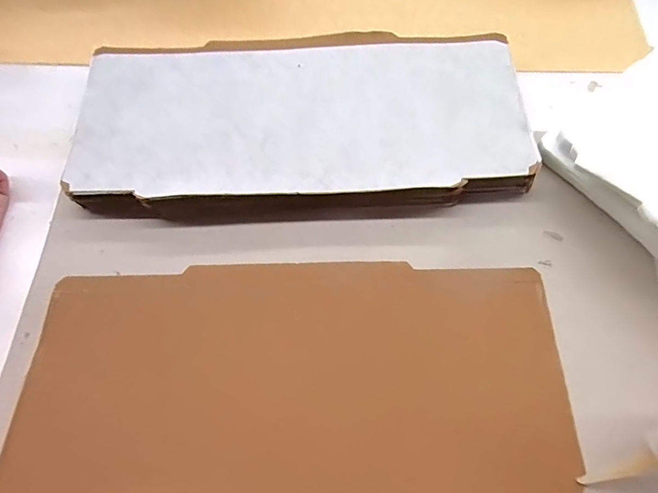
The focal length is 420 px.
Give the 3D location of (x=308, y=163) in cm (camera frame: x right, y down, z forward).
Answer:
(-1.8, -7.6, 38.2)

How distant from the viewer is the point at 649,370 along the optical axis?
32.1cm

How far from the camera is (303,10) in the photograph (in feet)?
1.65

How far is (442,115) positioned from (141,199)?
11.37 inches

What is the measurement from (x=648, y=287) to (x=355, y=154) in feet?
0.92

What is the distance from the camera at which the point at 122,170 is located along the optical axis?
39.2cm

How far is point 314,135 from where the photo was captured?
0.40m

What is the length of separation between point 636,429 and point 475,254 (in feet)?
0.58

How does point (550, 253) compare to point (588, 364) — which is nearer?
point (588, 364)

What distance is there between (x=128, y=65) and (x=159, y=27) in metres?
0.10

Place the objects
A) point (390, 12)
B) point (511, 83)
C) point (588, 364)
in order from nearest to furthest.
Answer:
point (588, 364), point (511, 83), point (390, 12)

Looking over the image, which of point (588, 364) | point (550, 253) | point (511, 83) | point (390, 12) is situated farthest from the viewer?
point (390, 12)

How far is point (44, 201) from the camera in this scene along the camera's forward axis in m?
0.41

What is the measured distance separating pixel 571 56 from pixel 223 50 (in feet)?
1.26

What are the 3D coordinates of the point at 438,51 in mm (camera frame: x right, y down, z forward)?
(113, -200, 421)

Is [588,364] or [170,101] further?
[170,101]

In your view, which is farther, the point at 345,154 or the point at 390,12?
the point at 390,12

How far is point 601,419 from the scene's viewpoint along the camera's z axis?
0.31 meters

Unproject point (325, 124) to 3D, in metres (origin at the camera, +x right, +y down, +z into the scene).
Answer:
(-0.003, -0.118, 0.401)

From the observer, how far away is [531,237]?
372 millimetres

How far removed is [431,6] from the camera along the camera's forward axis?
0.50m

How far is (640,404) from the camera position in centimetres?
31.2

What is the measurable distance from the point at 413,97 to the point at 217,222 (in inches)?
8.80
